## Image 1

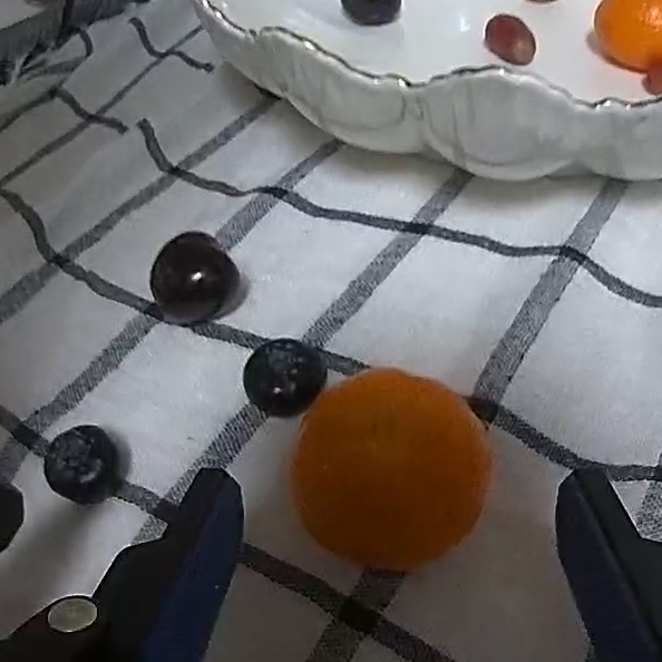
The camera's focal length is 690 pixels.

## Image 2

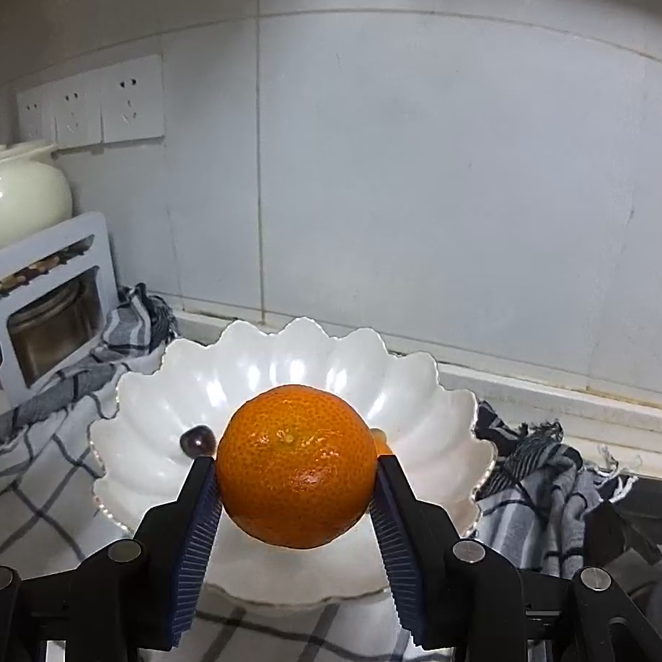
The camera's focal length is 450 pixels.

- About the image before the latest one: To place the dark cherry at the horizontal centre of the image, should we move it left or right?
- right
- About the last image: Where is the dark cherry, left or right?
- left
